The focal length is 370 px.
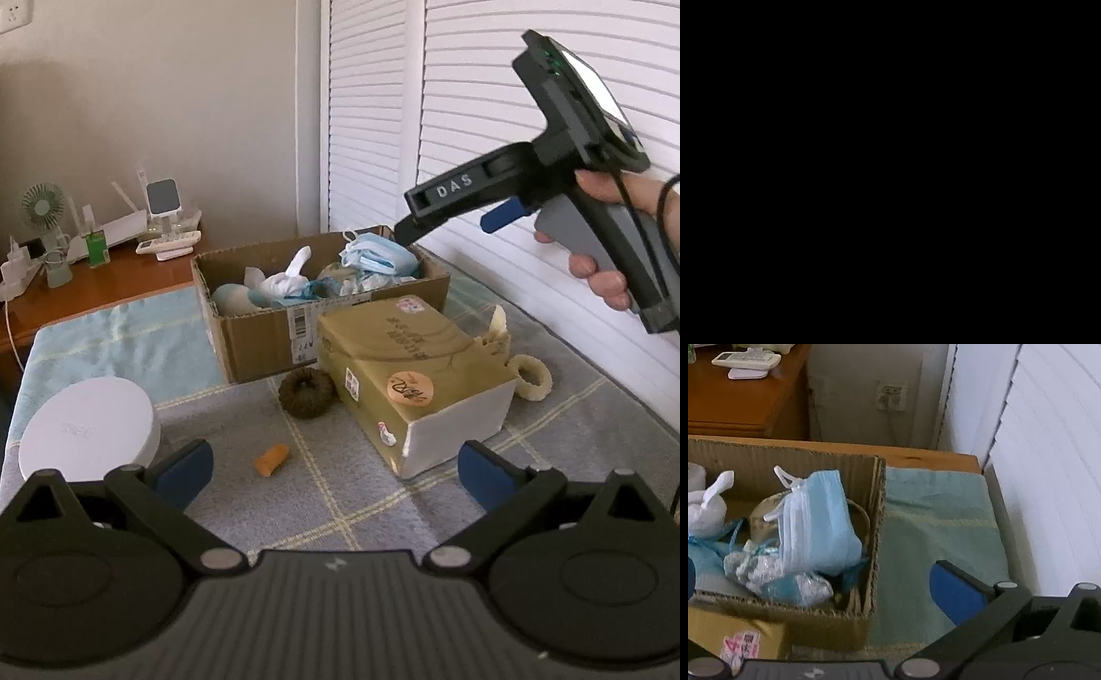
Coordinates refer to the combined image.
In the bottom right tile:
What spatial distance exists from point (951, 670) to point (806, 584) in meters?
0.17

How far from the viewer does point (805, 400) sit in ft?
2.76

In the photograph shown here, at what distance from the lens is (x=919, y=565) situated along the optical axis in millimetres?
297

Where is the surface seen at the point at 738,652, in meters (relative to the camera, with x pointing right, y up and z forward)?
(-0.080, -0.077, 0.174)

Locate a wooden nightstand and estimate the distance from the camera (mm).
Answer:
(688, 400), 530 mm

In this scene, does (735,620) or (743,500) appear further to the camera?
(743,500)

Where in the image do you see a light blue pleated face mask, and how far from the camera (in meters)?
(820, 528), 0.224 meters

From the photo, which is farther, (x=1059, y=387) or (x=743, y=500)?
(x=743, y=500)

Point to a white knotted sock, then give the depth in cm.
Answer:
(695,509), 24.7 cm

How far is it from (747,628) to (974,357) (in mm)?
605

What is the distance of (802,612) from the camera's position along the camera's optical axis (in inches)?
7.60

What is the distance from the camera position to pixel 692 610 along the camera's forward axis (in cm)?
18.4

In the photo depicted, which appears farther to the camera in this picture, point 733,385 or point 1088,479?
point 733,385

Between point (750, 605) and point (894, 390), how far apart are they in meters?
0.83

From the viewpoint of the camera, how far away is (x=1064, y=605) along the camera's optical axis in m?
0.08

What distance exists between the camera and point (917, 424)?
98.6 centimetres

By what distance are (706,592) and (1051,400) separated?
0.971ft

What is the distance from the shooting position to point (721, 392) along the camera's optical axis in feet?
1.82

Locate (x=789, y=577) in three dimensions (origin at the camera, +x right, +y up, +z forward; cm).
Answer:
(-6.4, -4.1, 21.8)

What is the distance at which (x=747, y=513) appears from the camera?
0.30 meters
